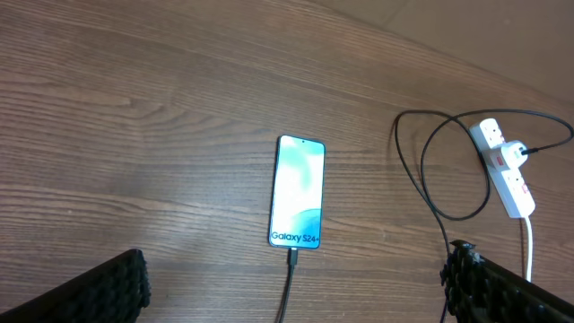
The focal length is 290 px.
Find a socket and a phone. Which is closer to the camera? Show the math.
Socket: at (508, 182), depth ≈ 57.4 cm
Phone: at (298, 187), depth ≈ 42.0 cm
Comparison: 42.0 < 57.4
Answer: phone
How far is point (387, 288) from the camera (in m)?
0.45
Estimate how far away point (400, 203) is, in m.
0.49
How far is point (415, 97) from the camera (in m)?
0.57
